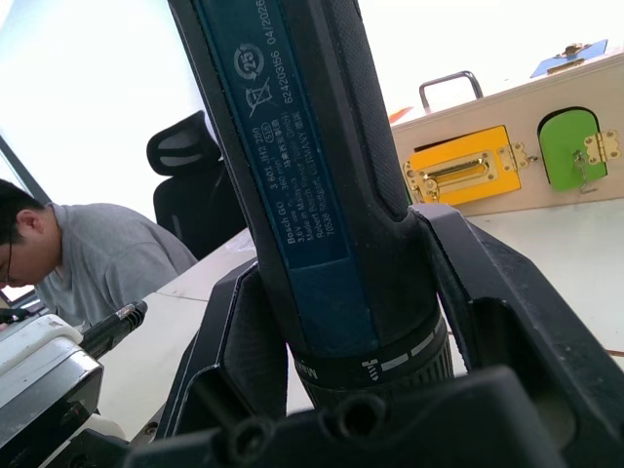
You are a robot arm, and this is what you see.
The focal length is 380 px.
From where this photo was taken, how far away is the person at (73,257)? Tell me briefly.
The person at (73,257) is at a depth of 89.4 cm.

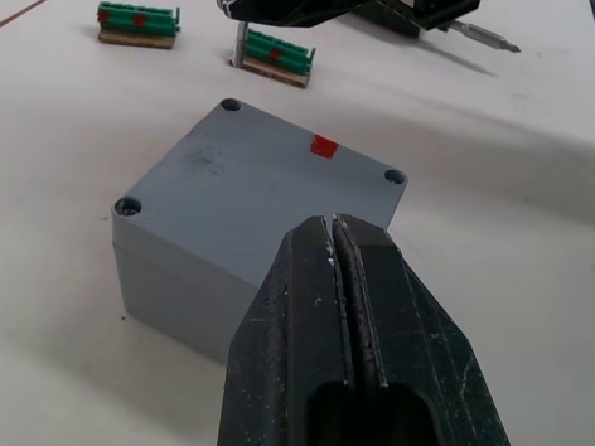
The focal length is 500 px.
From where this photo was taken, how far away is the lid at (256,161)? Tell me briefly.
The lid at (256,161) is at a depth of 16.7 cm.

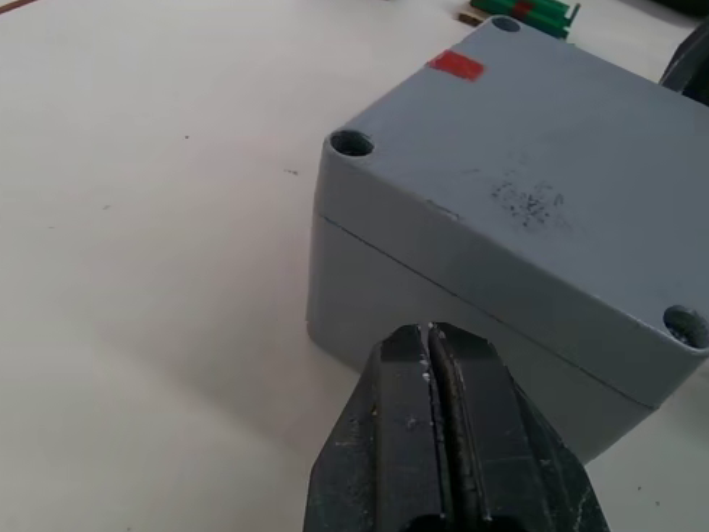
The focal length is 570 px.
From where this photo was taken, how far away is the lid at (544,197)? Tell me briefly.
The lid at (544,197) is at a depth of 10.0 cm.

